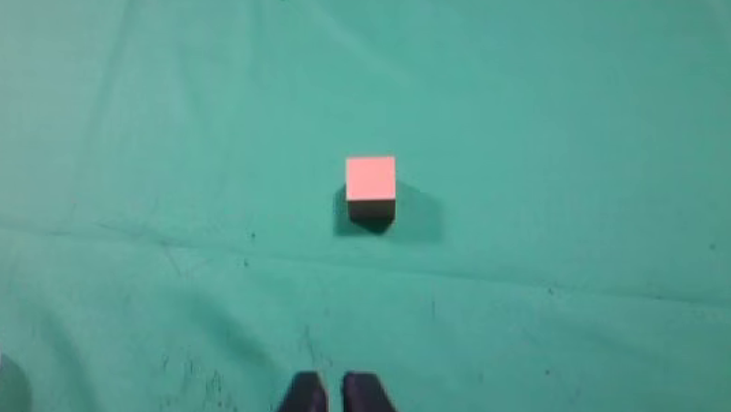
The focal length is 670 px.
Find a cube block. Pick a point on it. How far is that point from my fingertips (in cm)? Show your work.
Where the fingertips would meet: pixel (329, 373), depth ~ 12.1 cm
Cube block: pixel (373, 182), depth ~ 42.3 cm
Ahead = object depth - fingertip depth = 42.3 - 12.1 = 30.2 cm
Right of the fingertips ~ 2.5 cm
Down from the fingertips ~ -5.8 cm
Total distance = sqrt(ahead**2 + right**2 + down**2) = sqrt(30.2**2 + 2.5**2 + (-5.8)**2) = 30.9 cm
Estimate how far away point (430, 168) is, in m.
0.461
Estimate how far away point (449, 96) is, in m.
0.484
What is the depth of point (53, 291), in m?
0.444
